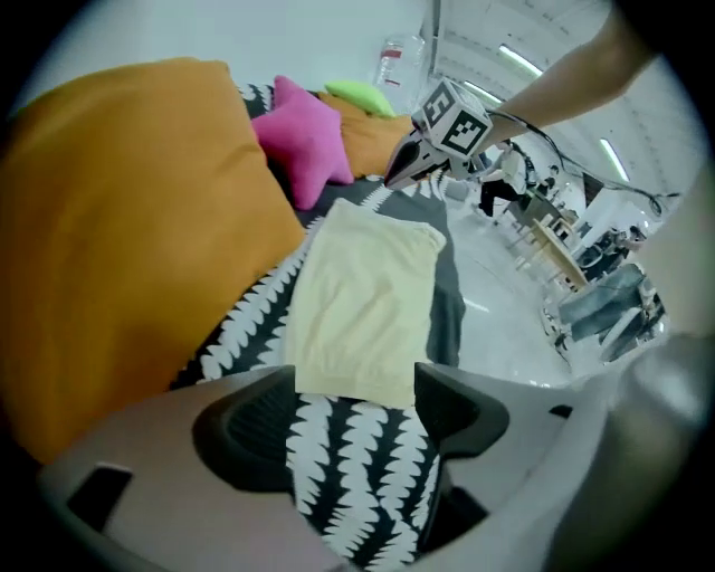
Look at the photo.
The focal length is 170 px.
So how far away from us is point (370, 153) in this picture?
~0.499 metres
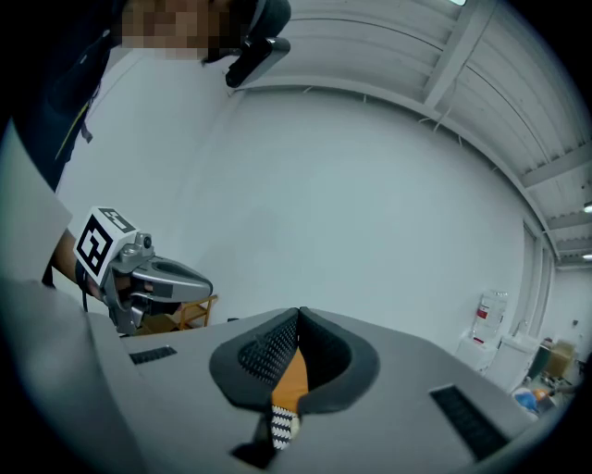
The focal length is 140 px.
So how far away from us is point (259, 284) in this picture?
~0.913 metres
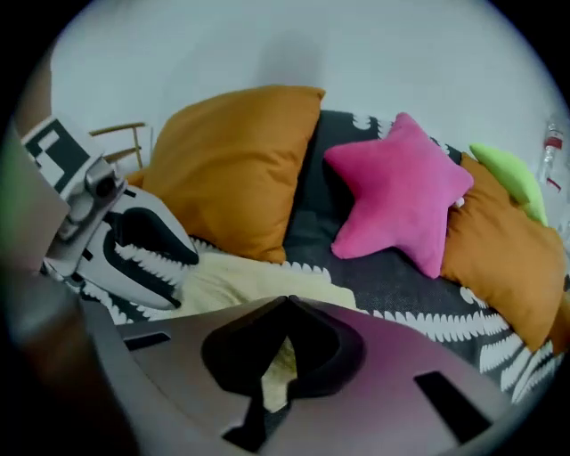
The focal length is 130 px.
So how far away from us is point (283, 203) in this picture?
~0.217 metres
